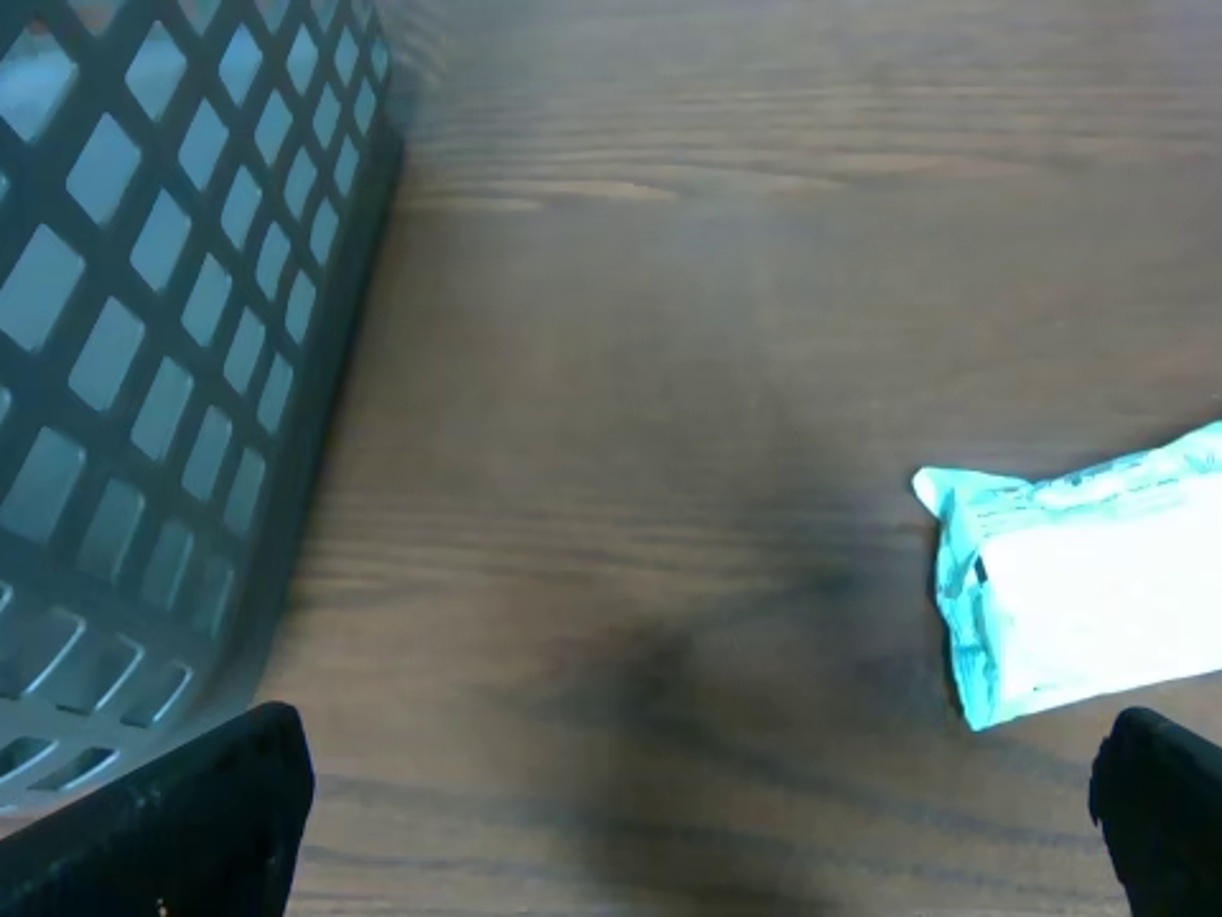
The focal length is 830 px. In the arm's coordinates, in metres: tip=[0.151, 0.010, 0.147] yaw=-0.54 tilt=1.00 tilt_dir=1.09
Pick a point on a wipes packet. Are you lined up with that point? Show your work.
Wipes packet: pixel (1139, 571)
Going straight down, the gripper lands at: (748, 873)
Error right in the picture ≈ 0.117 m
Error up in the picture ≈ 0.076 m
Picture right, in the arm's axes = (cos(yaw), sin(yaw)) = (cos(-0.54), sin(-0.54)) = (0.858, -0.514)
Picture up, in the arm's axes = (-sin(yaw), cos(yaw)) = (0.514, 0.858)
Move = error right × picture right + error up × picture up = 0.117 × (0.858, -0.514) + 0.076 × (0.514, 0.858) = (0.139, 0.005) m
Goal = tip + move = (0.151, 0.010) + (0.139, 0.005) = (0.290, 0.015) m
Length of the move = √(0.139² + 0.005²) = 0.139 m
Lined up (within 0.02 m)? 0.139 ≥ 0.02, so no
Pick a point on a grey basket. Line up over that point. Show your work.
Grey basket: pixel (138, 149)
Going straight down, the gripper lands at: (748, 873)
Error right in the picture ≈ -0.138 m
Error up in the picture ≈ 0.146 m
Picture right, in the arm's axes = (cos(yaw), sin(yaw)) = (cos(-0.54), sin(-0.54)) = (0.858, -0.514)
Picture up, in the arm's axes = (-sin(yaw), cos(yaw)) = (0.514, 0.858)
Move = error right × picture right + error up × picture up = -0.138 × (0.858, -0.514) + 0.146 × (0.514, 0.858) = (-0.043, 0.196) m
Goal = tip + move = (0.151, 0.010) + (-0.043, 0.196) = (0.108, 0.206) m
Length of the move = √((-0.043)² + 0.196²) = 0.201 m
Lined up before moving (within 0.02 m)? 0.201 ≥ 0.02, so no
